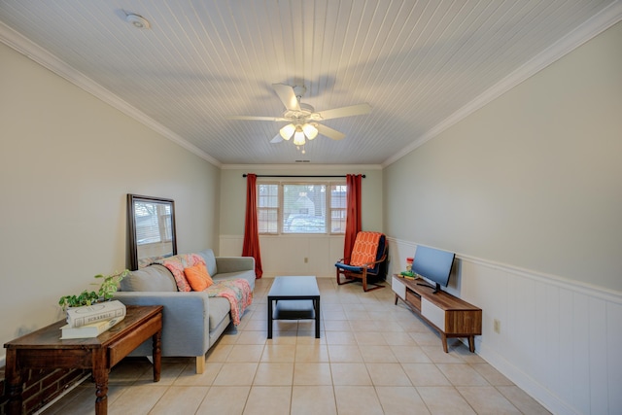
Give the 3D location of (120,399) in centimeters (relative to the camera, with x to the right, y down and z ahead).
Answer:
(-139, 140, 179)

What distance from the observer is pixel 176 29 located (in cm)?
153

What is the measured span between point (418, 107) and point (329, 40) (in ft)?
4.65

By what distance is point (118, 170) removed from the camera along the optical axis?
245 cm

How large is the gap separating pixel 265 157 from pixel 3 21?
136 inches

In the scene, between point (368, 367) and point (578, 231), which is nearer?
point (578, 231)

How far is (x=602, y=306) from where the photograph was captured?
1.43 metres

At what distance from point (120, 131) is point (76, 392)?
2.27 metres

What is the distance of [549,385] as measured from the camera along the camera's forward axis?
1.73 m

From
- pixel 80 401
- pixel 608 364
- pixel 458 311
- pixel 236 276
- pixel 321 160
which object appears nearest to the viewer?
pixel 608 364

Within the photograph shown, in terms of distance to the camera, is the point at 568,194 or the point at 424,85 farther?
the point at 424,85

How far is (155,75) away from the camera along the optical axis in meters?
2.03

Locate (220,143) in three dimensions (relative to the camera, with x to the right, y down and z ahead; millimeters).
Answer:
(-1440, -1016, 3885)

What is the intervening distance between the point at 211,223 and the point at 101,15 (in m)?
3.88

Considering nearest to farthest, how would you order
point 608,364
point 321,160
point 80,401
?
point 608,364
point 80,401
point 321,160

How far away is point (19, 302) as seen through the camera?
1.62 meters

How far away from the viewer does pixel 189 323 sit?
2.06m

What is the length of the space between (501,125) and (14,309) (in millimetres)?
3889

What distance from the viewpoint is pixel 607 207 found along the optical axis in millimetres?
1417

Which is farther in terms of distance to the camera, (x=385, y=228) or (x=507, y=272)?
(x=385, y=228)

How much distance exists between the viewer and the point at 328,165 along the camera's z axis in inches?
212

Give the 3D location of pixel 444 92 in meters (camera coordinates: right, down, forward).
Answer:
(1.25, -1.07, 2.29)

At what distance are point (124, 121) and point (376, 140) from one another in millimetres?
3172
